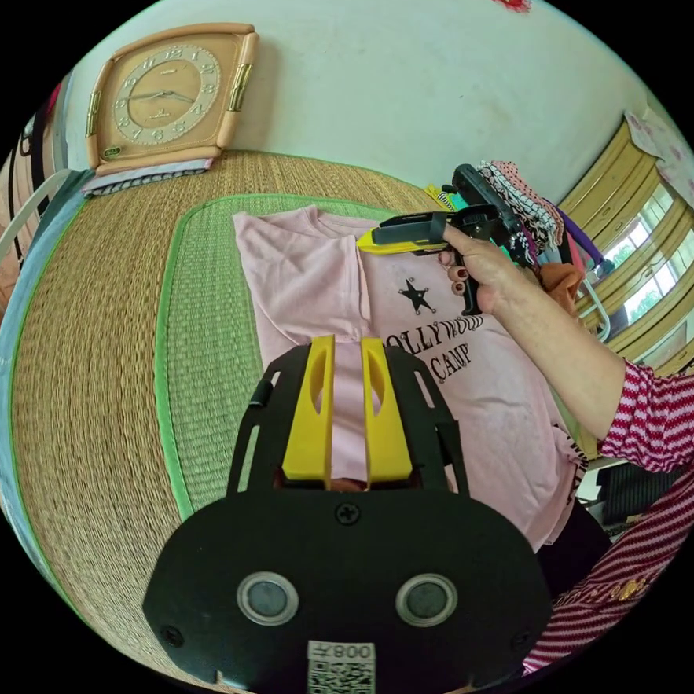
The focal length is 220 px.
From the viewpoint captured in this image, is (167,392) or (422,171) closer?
(167,392)

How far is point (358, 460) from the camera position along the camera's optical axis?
186mm

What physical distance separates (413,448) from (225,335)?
19.4 cm

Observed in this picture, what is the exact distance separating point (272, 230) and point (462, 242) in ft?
0.82

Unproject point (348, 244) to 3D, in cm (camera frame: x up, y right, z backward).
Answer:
(15.9, 0.2, -32.4)

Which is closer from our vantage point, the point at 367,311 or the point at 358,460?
the point at 358,460

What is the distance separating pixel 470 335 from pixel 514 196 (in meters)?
0.54

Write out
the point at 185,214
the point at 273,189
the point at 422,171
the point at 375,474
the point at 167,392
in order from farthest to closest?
1. the point at 422,171
2. the point at 273,189
3. the point at 185,214
4. the point at 167,392
5. the point at 375,474

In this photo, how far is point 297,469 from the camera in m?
0.06

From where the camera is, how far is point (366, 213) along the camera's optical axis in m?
0.41

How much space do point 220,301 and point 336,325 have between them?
13.0 cm

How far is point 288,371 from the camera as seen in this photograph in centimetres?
9.8

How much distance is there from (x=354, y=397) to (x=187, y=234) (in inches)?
11.82

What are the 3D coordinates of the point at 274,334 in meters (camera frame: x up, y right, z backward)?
(0.013, -0.072, -0.214)

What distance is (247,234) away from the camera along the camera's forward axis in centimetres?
26.4

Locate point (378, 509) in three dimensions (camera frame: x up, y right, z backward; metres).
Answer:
(-0.042, 0.008, -0.048)

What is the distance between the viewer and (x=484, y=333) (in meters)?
0.35

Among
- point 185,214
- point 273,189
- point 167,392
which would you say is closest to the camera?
point 167,392

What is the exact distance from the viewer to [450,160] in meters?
0.59

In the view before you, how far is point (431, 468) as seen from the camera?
2.40 inches

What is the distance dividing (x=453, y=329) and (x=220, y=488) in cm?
35.1

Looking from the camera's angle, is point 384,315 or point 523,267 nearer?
point 384,315

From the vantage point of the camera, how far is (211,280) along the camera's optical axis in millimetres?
215
